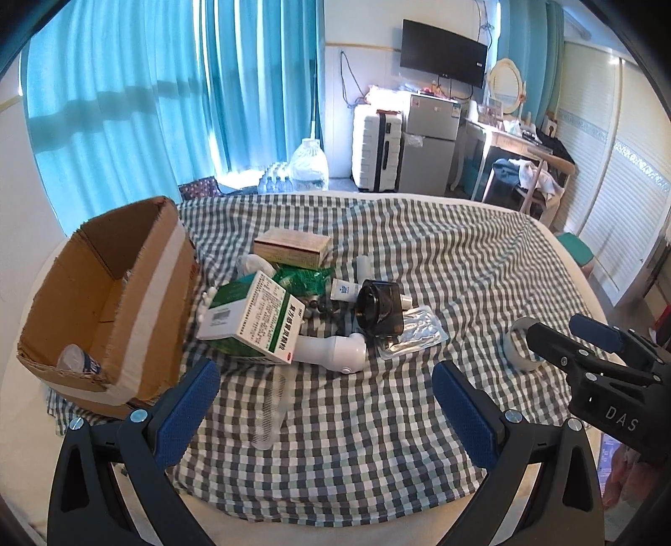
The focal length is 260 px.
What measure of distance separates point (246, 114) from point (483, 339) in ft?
7.167

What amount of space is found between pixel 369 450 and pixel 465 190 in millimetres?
2293

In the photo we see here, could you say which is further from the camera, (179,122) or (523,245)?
(179,122)

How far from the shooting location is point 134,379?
0.602 feet

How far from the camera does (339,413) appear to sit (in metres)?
0.276

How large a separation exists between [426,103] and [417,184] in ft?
2.043

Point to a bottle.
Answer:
(79, 360)

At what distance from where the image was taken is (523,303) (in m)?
0.367

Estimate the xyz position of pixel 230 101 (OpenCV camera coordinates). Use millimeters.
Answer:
(-755, -1482, 1567)

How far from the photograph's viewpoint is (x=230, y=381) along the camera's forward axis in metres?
0.273

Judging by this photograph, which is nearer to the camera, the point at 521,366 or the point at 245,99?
the point at 521,366

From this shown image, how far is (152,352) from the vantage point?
8.83 inches

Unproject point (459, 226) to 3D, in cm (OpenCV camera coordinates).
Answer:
(27.8, -12.7, 47.3)

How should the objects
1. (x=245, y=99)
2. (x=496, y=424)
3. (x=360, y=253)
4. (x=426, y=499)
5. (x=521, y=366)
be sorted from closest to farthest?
(x=496, y=424) < (x=426, y=499) < (x=521, y=366) < (x=360, y=253) < (x=245, y=99)

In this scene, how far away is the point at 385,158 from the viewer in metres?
1.575

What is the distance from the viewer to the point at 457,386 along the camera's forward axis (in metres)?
0.085

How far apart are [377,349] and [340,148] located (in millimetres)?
1980

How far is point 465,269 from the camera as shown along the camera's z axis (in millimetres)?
411

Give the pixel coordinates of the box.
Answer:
(139, 320)
